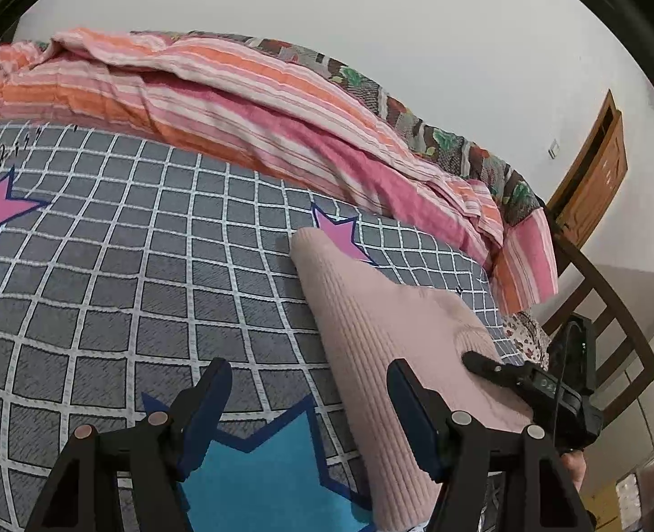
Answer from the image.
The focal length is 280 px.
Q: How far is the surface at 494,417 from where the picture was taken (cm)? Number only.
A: 18.4
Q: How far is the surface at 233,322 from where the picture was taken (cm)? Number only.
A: 20.3
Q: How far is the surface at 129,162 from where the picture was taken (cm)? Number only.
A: 26.3
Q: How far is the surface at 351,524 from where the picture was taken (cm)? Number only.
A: 11.2
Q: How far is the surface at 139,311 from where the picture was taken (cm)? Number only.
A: 16.0
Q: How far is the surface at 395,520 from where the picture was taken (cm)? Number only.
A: 10.0
